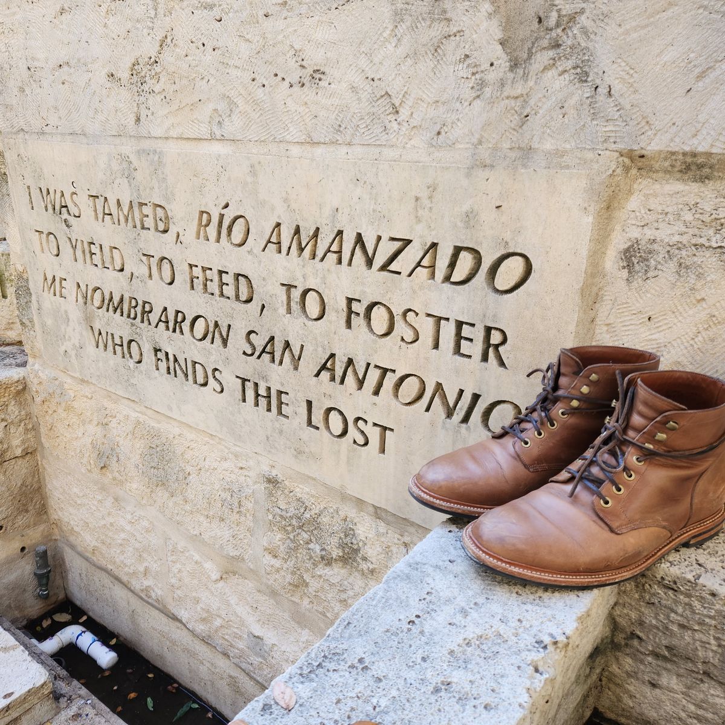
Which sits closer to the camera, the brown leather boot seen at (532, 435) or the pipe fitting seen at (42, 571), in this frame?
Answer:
brown leather boot
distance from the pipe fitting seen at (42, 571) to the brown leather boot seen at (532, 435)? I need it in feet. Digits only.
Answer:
5.0
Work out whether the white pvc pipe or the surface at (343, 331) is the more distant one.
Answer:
white pvc pipe
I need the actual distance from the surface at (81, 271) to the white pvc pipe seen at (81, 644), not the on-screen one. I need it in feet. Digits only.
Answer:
2.7
